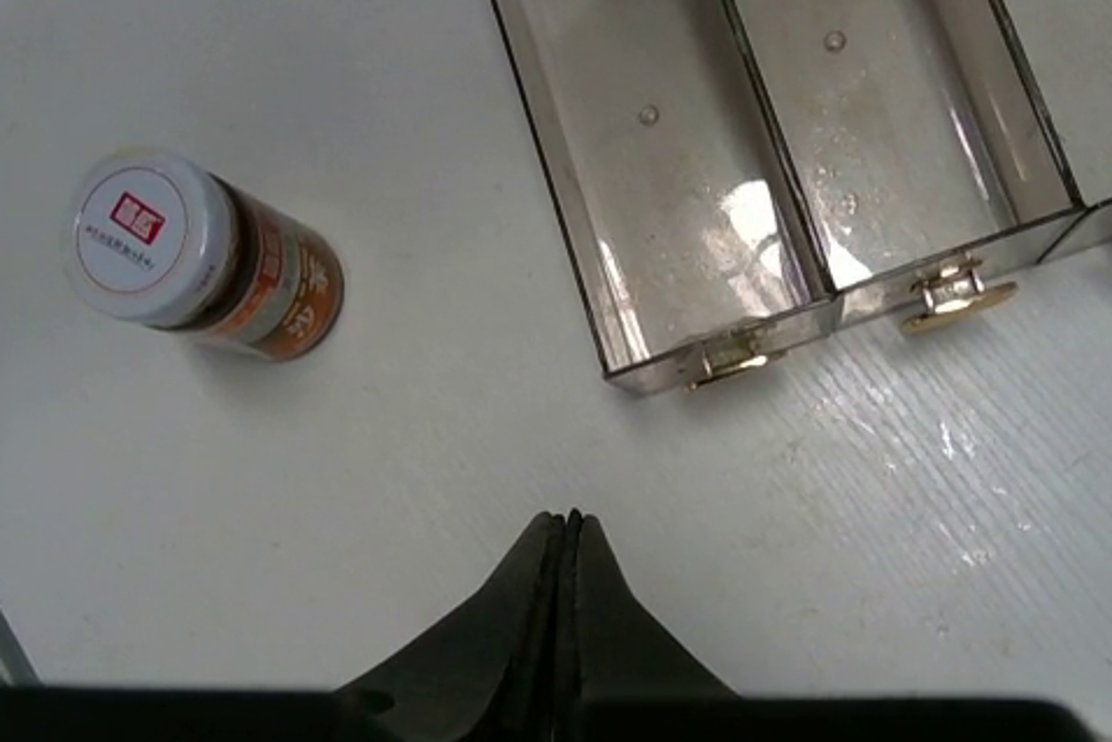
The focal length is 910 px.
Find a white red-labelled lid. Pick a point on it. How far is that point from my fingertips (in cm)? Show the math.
Where the fingertips would meet: pixel (566, 536), depth ≈ 14.9 cm
White red-labelled lid: pixel (147, 247), depth ≈ 30.9 cm
Forward = object depth - fingertip depth = 30.9 - 14.9 = 16.0 cm
Right of the fingertips ≈ -15.0 cm
Down from the fingertips ≈ -8.1 cm
Total distance = sqrt(forward^2 + right^2 + down^2) = sqrt(16.0^2 + (-15.0)^2 + (-8.1)^2) = 23.4 cm
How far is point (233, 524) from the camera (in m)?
0.40
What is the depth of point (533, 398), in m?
0.38
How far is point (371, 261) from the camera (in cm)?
39.7
